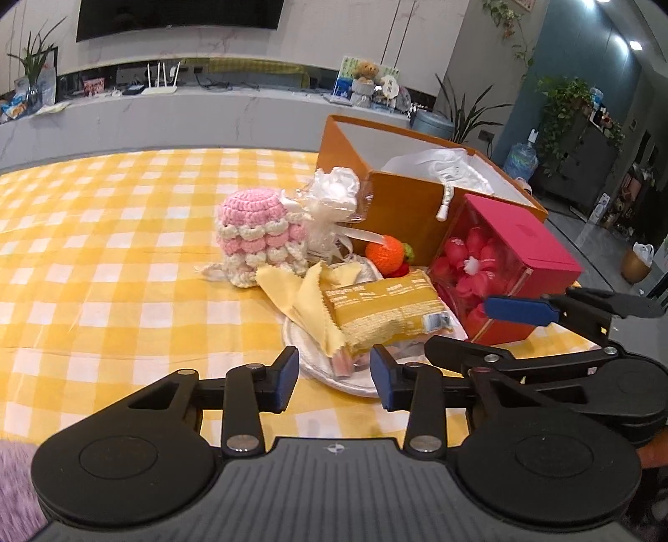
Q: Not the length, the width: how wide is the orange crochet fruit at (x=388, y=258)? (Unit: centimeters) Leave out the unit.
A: 3.5
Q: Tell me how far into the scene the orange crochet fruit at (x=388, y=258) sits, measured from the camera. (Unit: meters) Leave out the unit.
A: 0.308
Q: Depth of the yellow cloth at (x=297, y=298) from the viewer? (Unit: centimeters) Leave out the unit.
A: 25.2
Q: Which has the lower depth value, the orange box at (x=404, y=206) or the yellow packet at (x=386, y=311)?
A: yellow packet
